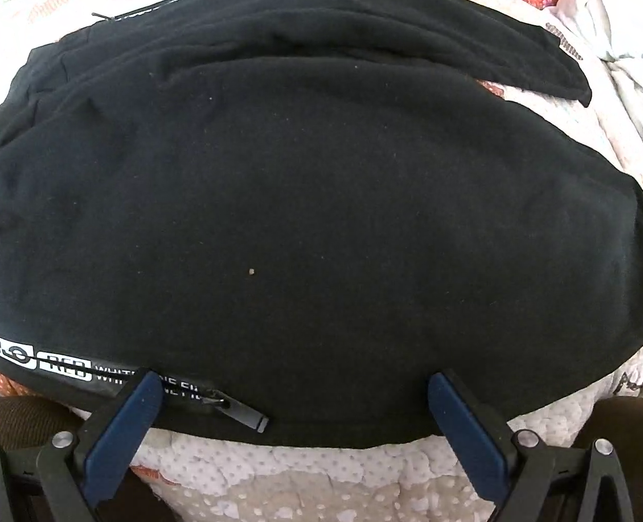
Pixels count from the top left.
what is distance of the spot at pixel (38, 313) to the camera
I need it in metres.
0.093 m, roughly.
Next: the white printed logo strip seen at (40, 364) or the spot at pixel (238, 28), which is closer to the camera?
The white printed logo strip seen at (40, 364) is nearer the lens.
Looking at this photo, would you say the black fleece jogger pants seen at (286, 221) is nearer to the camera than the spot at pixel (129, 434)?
no
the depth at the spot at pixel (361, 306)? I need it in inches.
It's 4.3 in away.
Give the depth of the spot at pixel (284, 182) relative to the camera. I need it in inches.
Roughly 4.5 in.
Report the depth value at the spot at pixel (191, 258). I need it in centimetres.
10.6 cm.
